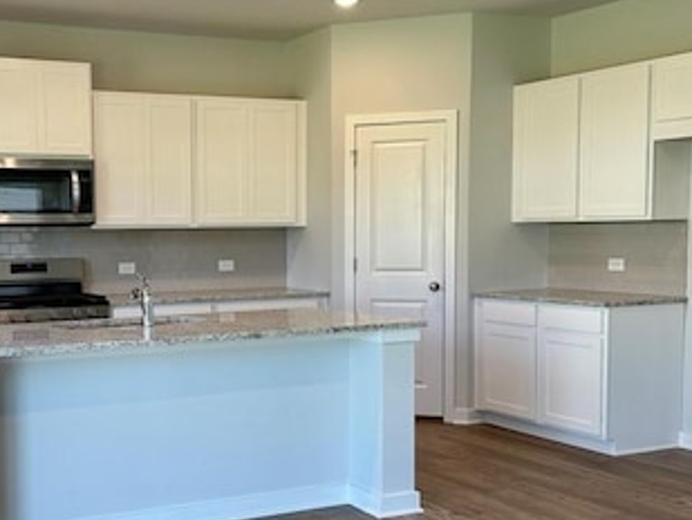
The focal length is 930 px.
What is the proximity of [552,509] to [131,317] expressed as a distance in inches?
106

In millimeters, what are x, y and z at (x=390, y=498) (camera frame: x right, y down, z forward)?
(198, 1093, 4297)

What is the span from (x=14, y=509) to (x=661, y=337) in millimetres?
3857

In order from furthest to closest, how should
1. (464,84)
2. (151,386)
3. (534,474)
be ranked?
(464,84)
(534,474)
(151,386)

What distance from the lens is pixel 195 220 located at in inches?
250

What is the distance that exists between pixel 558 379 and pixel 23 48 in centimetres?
397

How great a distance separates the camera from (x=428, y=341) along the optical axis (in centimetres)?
641

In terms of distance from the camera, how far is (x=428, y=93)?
639 cm

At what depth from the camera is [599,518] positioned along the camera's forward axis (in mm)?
4403

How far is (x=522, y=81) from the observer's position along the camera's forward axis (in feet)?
21.5

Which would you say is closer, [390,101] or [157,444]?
[157,444]

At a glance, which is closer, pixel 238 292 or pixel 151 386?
pixel 151 386

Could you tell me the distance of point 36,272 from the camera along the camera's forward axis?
594 centimetres

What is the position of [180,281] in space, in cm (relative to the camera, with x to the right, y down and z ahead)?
(-119, 15, 661)

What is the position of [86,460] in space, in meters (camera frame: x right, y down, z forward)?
(-1.09, 0.84, 3.78)

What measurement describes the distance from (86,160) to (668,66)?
3436 mm

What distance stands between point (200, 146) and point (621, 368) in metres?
3.00

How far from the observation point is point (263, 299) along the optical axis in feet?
20.8

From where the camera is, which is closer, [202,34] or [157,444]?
[157,444]

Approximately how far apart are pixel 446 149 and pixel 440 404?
5.60 ft

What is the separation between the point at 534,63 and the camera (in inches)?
260

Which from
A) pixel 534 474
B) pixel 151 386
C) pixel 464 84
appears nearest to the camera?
pixel 151 386

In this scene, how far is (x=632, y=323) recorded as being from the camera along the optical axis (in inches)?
221
